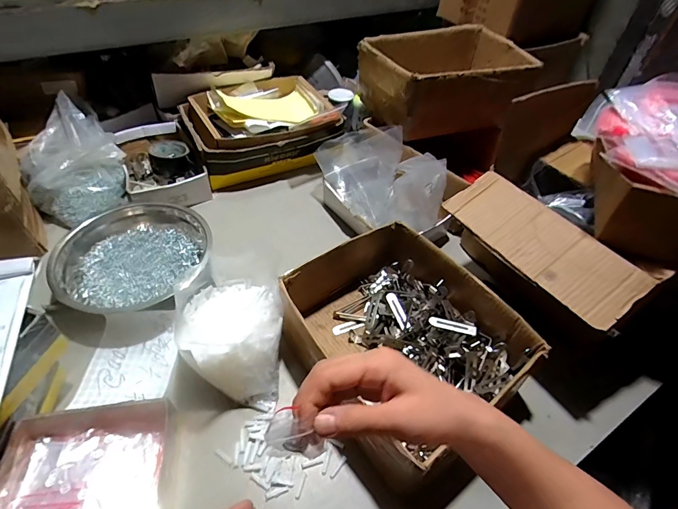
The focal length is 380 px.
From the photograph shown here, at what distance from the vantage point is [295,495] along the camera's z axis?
48.7cm

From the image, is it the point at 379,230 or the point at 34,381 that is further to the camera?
the point at 379,230

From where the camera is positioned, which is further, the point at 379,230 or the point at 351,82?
the point at 351,82

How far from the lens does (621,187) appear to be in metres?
0.53

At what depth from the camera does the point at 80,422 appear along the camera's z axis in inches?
19.08

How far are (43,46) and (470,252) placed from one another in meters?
0.96

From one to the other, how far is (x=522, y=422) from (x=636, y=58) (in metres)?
1.87

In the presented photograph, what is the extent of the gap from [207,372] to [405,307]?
0.33m

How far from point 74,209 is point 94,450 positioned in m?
0.48

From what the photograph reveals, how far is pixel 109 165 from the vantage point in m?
0.80

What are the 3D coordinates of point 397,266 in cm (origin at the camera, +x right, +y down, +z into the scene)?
(10.6, 2.2, 70.0)

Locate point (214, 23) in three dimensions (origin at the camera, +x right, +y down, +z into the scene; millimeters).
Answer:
(-286, -531, 882)

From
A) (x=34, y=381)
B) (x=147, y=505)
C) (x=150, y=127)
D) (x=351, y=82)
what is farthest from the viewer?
(x=351, y=82)

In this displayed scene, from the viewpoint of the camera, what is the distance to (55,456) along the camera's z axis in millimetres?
459

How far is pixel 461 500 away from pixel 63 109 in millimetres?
965

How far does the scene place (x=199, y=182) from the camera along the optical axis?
0.81 m

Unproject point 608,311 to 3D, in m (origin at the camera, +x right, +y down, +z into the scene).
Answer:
(0.352, 0.075, 0.502)

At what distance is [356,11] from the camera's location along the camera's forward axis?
98.2 centimetres

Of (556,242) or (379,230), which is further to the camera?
(379,230)

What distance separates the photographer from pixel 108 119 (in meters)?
0.88

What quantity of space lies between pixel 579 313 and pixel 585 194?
25.9cm

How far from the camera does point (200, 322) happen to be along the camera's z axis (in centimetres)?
55.6

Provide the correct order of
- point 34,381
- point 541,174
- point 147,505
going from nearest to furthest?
1. point 147,505
2. point 34,381
3. point 541,174
